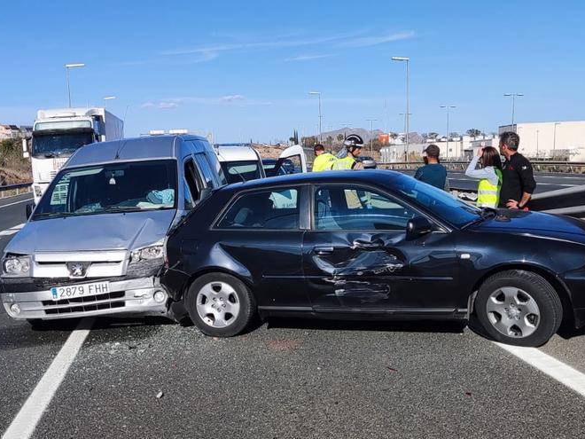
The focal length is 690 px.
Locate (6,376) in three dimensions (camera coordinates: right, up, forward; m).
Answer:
(-2.28, -1.25, 5.43)

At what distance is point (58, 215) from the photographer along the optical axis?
741 centimetres

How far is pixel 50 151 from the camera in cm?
2118

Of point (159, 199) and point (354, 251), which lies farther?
point (159, 199)

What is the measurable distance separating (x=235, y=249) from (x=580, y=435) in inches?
126

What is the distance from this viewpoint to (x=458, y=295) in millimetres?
5704

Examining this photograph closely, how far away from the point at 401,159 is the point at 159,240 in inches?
2864

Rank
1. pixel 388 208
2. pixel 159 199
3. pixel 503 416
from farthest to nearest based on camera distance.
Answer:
pixel 159 199 → pixel 388 208 → pixel 503 416

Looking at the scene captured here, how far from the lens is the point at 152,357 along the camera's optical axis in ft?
19.0

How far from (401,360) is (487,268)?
1.00 metres

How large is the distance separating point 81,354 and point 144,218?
1599 millimetres

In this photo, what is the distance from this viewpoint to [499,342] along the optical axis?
5.77 meters

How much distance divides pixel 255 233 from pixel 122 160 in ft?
9.17

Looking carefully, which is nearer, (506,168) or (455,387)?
(455,387)

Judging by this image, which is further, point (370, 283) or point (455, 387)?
point (370, 283)

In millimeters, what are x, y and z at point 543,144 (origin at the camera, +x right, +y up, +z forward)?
(27980, 8408, 79097)

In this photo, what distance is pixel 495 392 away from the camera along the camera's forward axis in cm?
473

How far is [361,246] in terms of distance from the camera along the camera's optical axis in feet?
19.3

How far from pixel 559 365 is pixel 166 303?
11.0 ft

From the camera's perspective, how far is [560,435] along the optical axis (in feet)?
13.2

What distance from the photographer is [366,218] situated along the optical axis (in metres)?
6.11

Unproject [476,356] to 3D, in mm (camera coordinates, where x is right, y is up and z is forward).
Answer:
(1424, -1066, 5473)

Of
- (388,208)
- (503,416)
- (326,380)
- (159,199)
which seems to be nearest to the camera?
(503,416)
